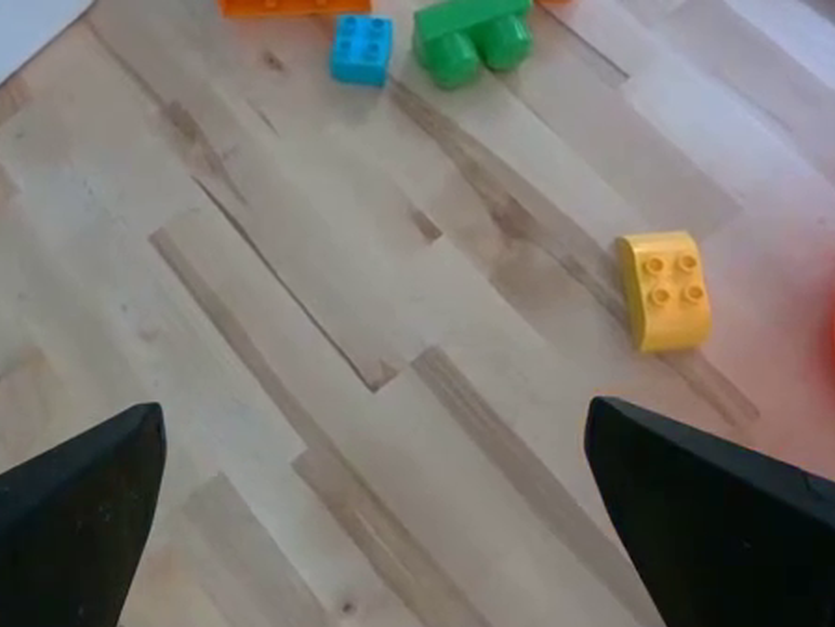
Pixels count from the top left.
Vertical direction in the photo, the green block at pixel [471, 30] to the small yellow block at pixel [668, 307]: down.
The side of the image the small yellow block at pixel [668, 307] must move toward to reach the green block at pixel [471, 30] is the left.
